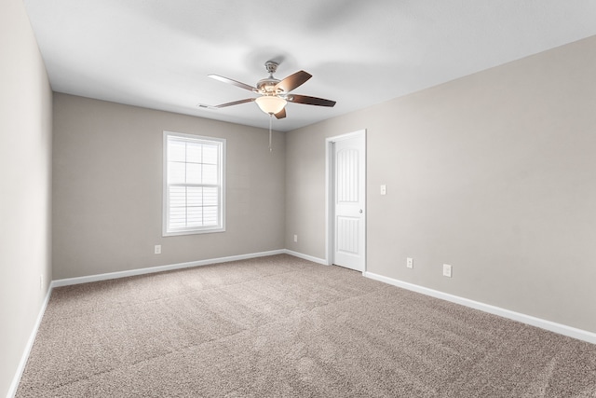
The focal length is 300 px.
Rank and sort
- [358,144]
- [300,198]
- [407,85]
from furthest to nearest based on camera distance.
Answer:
[300,198], [358,144], [407,85]

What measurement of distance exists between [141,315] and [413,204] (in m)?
3.20

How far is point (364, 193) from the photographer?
14.0ft

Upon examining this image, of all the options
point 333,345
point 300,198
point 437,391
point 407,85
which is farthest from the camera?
point 300,198

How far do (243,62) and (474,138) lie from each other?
2.43 meters

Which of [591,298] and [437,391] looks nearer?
[437,391]

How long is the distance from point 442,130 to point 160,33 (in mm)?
2924

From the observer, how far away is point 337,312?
116 inches

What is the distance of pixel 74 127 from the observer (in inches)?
149

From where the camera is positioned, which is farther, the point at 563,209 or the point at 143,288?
the point at 143,288

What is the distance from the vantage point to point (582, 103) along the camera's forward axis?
2.39 metres

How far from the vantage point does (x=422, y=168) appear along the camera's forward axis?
354 centimetres

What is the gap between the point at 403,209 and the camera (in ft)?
12.3

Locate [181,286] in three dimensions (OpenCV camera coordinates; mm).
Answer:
(-1473, 1104, 3750)

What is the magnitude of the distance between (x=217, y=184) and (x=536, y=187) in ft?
13.9

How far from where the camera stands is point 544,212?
2592 millimetres

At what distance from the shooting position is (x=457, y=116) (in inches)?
126

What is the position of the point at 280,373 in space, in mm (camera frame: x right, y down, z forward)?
(-112, 1130, 1930)

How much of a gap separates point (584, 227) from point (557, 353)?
1004 millimetres

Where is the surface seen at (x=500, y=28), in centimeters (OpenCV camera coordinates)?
(152, -128, 223)

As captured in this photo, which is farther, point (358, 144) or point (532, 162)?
point (358, 144)

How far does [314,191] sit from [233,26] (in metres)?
3.25

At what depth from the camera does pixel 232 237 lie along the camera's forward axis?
17.0 ft
